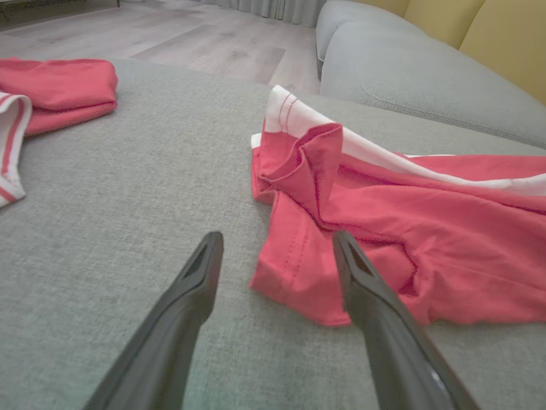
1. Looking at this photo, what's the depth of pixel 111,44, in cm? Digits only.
157.7
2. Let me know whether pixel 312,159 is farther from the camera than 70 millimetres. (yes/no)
yes
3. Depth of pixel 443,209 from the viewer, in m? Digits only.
0.158
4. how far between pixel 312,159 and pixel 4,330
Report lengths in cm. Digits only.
15.3
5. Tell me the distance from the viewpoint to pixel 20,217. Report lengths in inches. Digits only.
5.6
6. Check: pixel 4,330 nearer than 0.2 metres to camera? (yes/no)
yes
